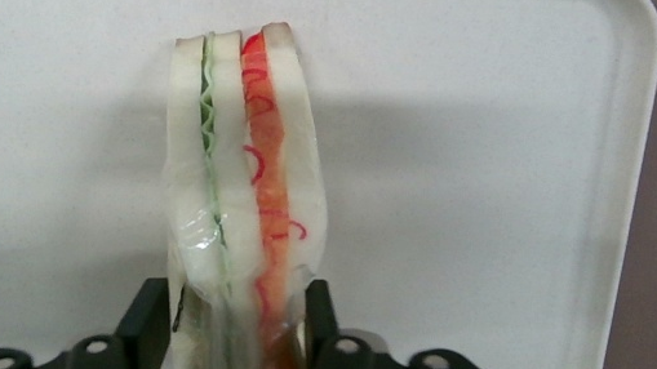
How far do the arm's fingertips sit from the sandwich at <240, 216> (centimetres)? approximately 3.3 centimetres
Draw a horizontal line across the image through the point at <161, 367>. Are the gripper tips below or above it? above
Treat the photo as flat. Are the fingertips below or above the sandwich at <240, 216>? below
